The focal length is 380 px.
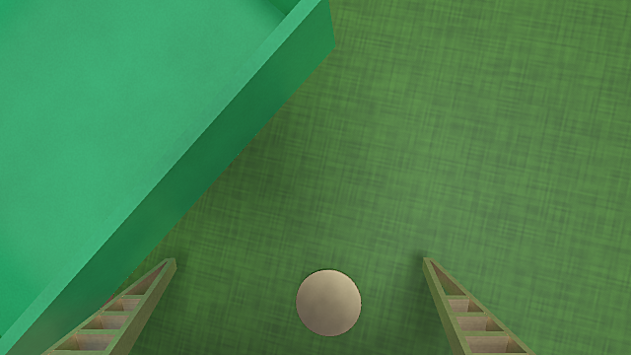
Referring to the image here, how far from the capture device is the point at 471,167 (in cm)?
12.8

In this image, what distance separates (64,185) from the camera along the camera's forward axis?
0.141 m

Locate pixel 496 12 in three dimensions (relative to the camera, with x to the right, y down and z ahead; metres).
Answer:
(0.062, -0.056, 0.129)

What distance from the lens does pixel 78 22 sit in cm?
14.3

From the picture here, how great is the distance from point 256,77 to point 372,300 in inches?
3.23

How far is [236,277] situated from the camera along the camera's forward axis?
135mm

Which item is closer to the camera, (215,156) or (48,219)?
(215,156)

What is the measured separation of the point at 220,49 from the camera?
13.7 centimetres

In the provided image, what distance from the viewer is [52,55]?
0.473 ft

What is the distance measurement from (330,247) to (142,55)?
0.098m

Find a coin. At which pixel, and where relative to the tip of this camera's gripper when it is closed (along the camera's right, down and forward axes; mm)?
(328, 302), offset (10, 15, 7)

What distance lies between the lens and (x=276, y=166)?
0.445 feet

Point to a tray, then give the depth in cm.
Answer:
[112,126], 14.0 cm

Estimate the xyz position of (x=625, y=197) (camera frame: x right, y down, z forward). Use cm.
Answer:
(10.0, 0.7, 12.2)

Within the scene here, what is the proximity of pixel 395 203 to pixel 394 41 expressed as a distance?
56 mm

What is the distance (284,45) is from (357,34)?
0.140ft

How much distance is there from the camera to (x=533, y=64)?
127 mm
